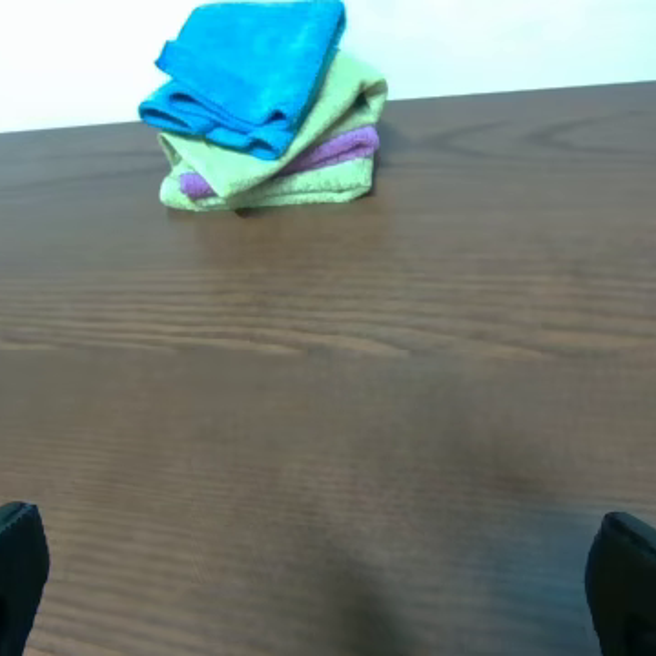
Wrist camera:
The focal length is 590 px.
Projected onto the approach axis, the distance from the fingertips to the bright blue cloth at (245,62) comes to 15.7 in.
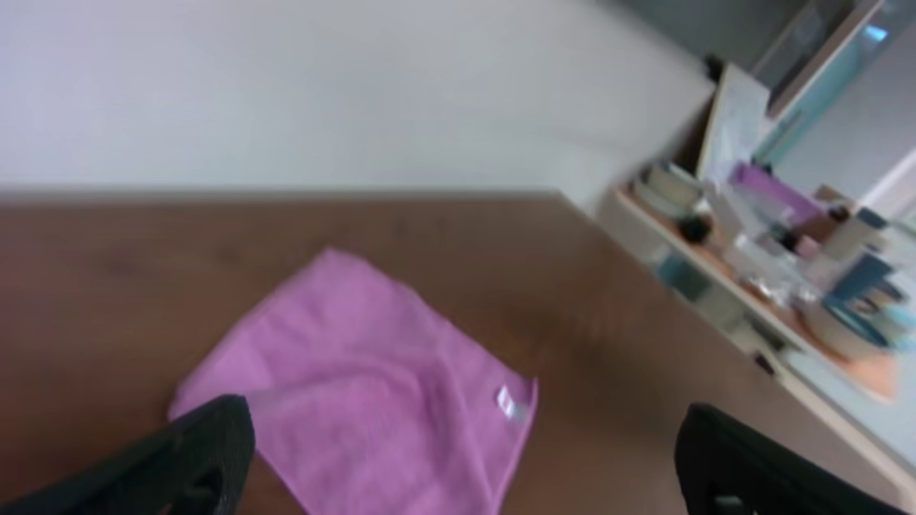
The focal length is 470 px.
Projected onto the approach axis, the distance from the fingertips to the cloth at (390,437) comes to 8.4 in.
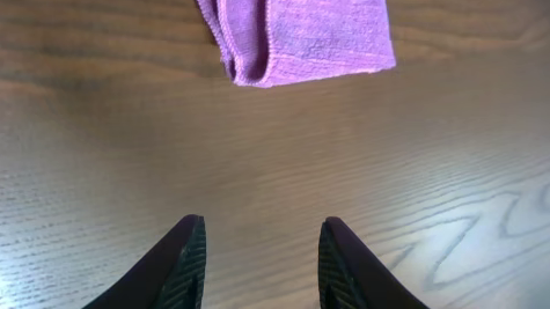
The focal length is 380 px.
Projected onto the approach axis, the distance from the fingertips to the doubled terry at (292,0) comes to 7.1 in.
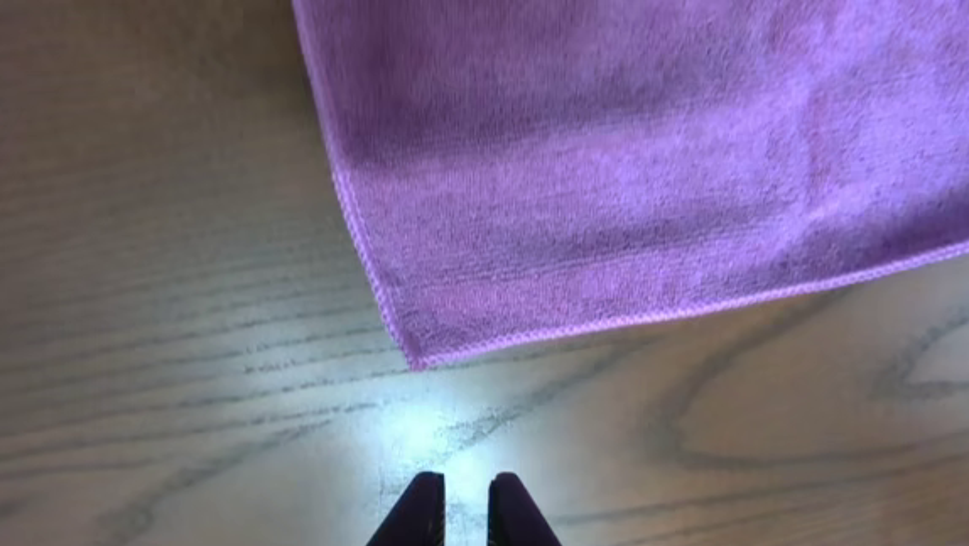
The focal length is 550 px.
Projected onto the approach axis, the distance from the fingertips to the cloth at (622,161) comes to 3.9 in.
